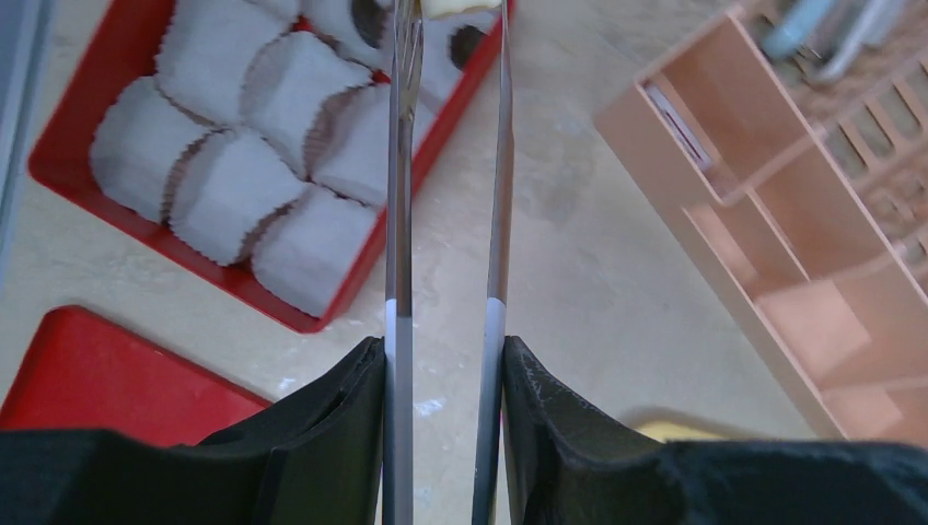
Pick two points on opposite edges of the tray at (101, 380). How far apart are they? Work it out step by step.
Actual size ≈ 16.3 cm
Opposite edges: (21, 365), (245, 389)
Apparent size = √((245 − 21)² + (389 − 365)²) = 225 px
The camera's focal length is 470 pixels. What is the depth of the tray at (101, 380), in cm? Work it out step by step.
Distance = focal length × actual size / apparent size = 470 × 16.3 / 225 = 34.0 cm
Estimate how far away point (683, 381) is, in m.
0.352
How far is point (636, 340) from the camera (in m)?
0.350
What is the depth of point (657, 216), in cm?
34.3
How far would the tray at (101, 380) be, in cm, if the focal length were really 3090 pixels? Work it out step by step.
Distance = focal length × actual size / apparent size = 3090 × 16.3 / 225 = 223.9 cm
